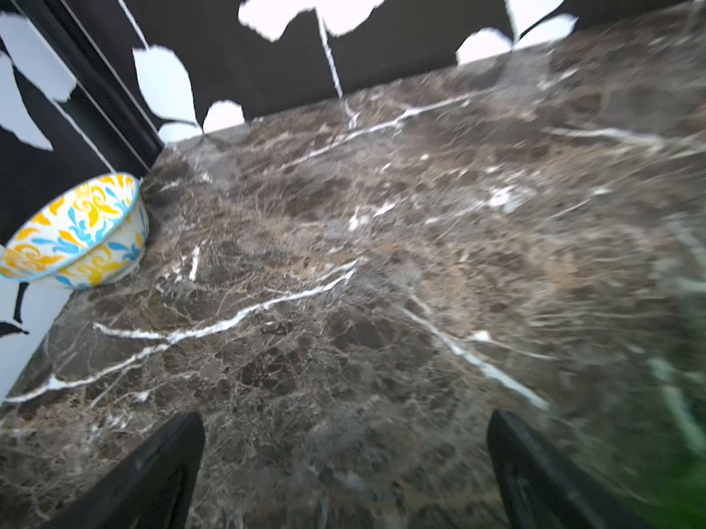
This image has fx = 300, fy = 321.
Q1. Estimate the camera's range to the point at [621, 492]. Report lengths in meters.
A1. 0.125 meters

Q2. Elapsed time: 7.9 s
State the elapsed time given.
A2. 7.9 seconds

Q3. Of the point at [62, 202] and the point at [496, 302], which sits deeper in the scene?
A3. the point at [62, 202]

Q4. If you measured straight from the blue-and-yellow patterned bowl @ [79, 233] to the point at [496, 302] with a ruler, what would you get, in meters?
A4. 0.388 meters

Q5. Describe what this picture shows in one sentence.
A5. A brown marble-look surface with white veins has a colorful patterned bowl at its left edge, with a black backdrop decorated with white leaves behind it and dark gripper fingers in the foreground.

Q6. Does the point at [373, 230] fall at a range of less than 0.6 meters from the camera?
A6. yes

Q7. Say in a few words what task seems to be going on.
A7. Possibly reaching for a bowl; unclear

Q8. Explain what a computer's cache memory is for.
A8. It keeps frequently used data close to the processor so it can be accessed faster.

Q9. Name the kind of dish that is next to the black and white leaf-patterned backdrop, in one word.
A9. Bowl

